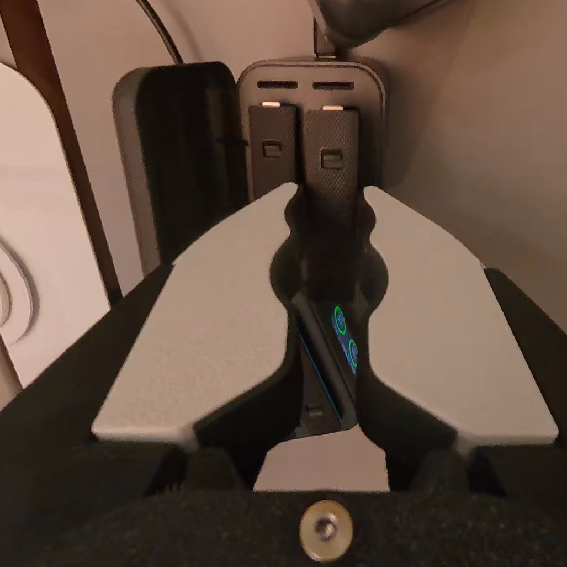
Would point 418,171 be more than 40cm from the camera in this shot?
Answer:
No.
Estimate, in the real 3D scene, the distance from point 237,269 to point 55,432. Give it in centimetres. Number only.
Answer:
4.1
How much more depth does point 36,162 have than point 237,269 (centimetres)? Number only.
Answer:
12.9
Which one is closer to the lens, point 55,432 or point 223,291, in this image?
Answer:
point 55,432
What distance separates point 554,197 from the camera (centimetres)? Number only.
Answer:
17.1
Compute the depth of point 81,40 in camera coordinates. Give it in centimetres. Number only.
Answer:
19.0
